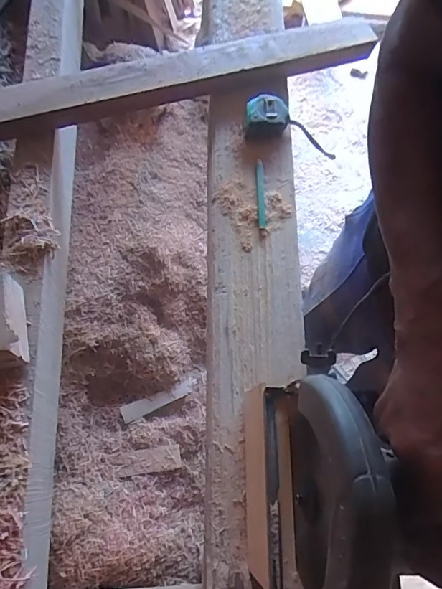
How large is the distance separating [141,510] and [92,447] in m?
0.209

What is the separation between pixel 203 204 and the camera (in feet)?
4.829

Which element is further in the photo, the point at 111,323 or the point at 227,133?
the point at 111,323

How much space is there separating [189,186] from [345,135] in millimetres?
695

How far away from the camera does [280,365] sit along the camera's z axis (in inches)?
22.96

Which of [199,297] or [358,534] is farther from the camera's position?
[199,297]

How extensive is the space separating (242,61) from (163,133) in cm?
82.4

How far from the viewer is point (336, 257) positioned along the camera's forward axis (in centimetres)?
59.6

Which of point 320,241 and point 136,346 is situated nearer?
point 136,346

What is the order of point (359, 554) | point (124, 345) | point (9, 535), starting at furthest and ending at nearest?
point (124, 345) > point (9, 535) > point (359, 554)

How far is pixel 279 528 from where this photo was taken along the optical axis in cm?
38.4

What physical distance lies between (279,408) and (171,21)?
1819 millimetres

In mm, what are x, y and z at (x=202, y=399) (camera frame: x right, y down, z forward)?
(-55, 314, 1159)

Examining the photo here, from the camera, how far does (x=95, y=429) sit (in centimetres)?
109.6

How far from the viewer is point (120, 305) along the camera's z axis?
3.812 ft

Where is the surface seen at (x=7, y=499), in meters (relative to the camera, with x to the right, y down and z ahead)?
(-0.251, 0.242, 0.436)

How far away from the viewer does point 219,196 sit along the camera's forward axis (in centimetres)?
67.8

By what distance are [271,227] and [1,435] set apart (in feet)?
1.603

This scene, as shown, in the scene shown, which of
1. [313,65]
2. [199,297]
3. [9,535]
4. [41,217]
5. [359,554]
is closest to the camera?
[359,554]

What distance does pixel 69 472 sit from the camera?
963 mm

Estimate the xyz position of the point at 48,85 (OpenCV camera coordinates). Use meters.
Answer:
(-0.278, -0.327, 0.686)

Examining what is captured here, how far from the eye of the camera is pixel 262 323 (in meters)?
0.604

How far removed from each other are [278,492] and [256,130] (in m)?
0.566
